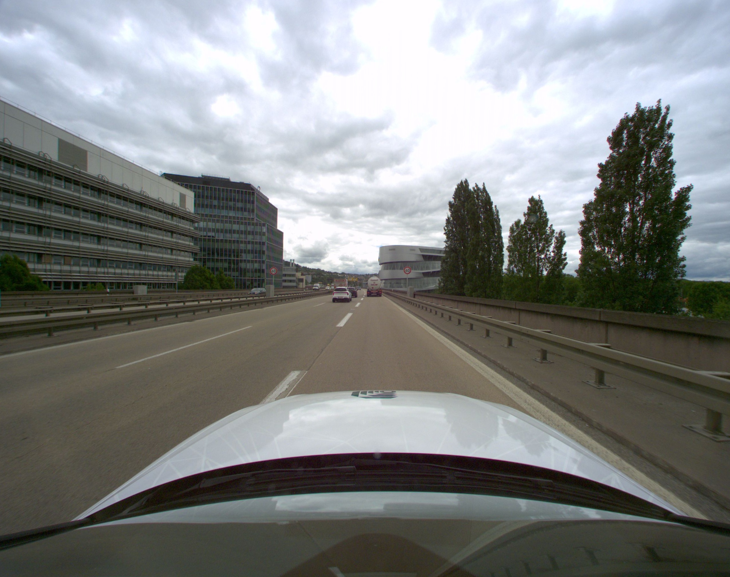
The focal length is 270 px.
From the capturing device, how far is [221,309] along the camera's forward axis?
18.0m

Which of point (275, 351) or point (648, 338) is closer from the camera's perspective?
point (648, 338)

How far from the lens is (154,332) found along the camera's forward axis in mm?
9831

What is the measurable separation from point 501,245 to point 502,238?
0.95 meters

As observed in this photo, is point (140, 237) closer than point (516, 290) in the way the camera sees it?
No

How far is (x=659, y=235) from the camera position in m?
15.2

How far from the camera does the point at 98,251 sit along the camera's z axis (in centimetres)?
4998

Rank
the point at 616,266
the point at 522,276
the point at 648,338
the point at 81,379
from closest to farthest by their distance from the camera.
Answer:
the point at 648,338 → the point at 81,379 → the point at 616,266 → the point at 522,276

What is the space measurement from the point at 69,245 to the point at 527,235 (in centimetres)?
6969

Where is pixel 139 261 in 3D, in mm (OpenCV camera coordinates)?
(-49288, -5259, 58465)

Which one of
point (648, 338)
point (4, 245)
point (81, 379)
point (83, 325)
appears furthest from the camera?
point (4, 245)

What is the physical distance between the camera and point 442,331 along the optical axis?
948cm

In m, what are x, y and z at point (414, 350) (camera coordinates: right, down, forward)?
(1.08, 1.53, 6.68)

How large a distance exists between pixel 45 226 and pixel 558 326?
216 feet

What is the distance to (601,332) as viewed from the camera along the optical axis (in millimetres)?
5159

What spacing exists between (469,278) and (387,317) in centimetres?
2627

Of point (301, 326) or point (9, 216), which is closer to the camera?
point (301, 326)

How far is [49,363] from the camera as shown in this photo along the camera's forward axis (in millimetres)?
5743

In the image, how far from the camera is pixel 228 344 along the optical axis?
751 cm

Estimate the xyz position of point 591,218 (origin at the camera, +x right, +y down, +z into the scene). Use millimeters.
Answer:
(14838, -4520, 18291)

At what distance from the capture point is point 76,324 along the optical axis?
28.8 ft

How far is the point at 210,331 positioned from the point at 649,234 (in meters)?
22.7

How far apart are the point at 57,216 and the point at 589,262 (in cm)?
7131
